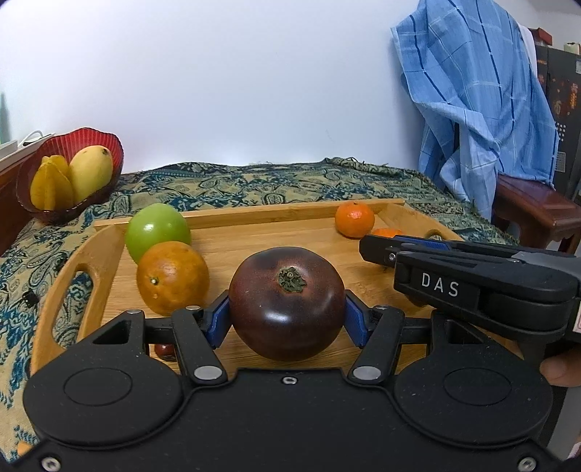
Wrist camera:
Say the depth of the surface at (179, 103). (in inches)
20.9 in
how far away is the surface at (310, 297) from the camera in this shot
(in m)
0.120 m
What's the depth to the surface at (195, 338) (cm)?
7.8 cm
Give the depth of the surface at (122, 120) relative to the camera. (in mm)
507 mm
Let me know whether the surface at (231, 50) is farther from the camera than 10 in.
Yes
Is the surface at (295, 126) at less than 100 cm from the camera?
Yes
